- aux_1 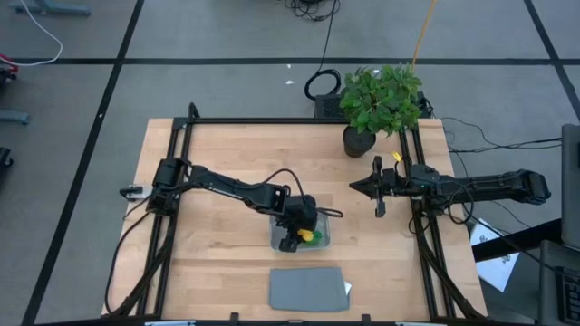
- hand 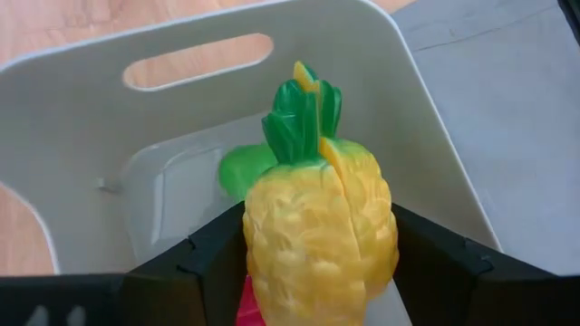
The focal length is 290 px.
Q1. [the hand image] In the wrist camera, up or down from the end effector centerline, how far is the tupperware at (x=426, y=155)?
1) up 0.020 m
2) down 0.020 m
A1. 1) up 0.020 m

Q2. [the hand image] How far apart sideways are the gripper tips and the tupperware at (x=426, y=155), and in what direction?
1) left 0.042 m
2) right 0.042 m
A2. 2) right 0.042 m

